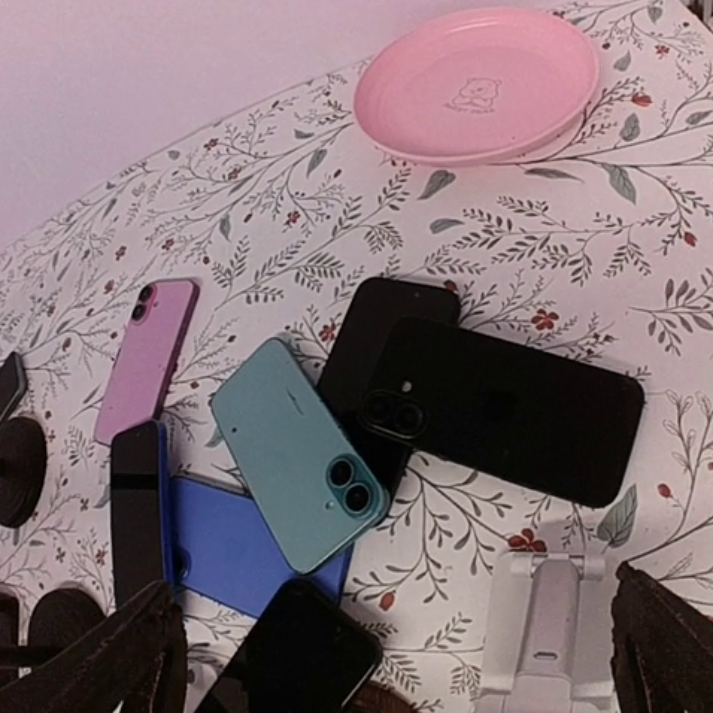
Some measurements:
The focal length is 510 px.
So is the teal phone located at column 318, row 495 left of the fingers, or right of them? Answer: left
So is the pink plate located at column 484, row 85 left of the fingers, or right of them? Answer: right
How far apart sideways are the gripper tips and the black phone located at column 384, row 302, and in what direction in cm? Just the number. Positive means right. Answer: -0.5
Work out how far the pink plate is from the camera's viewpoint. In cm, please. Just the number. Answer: 36.9
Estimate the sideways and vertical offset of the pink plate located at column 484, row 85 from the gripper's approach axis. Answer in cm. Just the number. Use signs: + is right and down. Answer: 7.5, -12.5
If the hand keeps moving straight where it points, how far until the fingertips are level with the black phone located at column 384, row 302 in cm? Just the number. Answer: 23.6
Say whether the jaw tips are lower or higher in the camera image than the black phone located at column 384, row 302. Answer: lower
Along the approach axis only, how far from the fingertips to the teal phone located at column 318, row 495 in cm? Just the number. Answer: 14.7
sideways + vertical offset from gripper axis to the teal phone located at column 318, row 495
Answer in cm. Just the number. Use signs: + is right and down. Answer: -4.0, 9.8
